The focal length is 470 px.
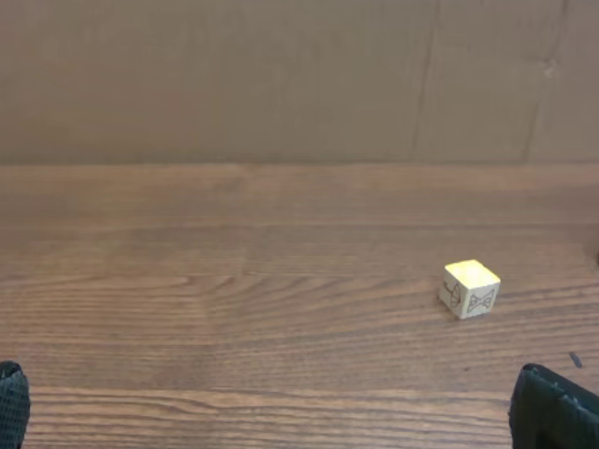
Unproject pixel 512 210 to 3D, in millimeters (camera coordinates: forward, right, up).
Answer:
(513, 226, 14)

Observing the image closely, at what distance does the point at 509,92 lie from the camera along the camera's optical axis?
0.589 metres

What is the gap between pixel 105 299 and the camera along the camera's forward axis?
37.3 cm

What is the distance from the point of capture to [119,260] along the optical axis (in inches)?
16.63

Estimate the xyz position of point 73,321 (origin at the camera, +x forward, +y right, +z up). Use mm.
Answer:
(350, -177, -76)

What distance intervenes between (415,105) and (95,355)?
46.7cm

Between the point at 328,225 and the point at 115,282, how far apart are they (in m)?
0.215

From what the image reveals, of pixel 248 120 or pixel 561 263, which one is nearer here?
pixel 561 263

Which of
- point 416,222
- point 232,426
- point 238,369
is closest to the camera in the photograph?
point 232,426

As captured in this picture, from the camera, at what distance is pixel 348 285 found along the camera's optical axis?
39.7 cm

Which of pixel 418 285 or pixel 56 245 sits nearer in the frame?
pixel 418 285

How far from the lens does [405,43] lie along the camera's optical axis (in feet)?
1.830

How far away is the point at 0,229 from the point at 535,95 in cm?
64.1

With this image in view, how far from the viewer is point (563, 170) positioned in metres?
0.601

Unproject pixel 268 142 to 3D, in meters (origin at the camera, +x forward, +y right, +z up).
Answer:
(0.615, -0.043, 0.109)

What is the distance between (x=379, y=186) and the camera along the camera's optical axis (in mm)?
563

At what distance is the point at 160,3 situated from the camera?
0.530 metres

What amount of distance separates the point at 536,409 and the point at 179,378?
264mm

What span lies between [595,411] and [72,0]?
624 millimetres

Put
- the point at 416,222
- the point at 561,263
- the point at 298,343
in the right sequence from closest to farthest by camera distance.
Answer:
the point at 298,343
the point at 561,263
the point at 416,222

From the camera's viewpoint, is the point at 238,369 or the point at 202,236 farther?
the point at 202,236

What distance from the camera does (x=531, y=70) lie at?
22.72 inches

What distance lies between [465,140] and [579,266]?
0.801 ft
